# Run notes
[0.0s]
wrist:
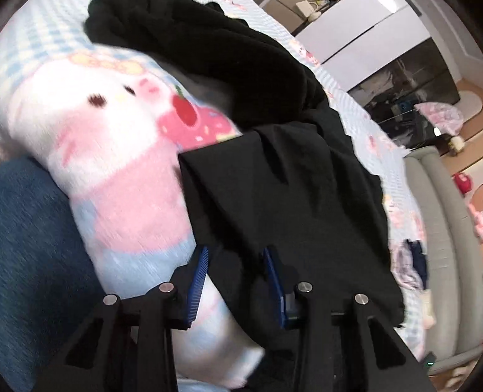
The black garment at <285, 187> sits 15.2 cm from the camera.
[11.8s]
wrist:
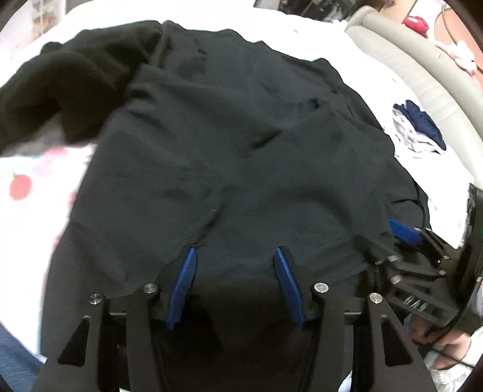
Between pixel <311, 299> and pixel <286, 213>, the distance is 9.1 cm.
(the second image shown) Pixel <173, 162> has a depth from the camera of 14.8 cm.
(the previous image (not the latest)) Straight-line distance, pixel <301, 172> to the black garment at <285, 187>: 2.4 cm.
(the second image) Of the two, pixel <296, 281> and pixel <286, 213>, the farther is pixel <286, 213>.
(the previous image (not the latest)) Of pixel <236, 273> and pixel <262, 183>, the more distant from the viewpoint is pixel <262, 183>.
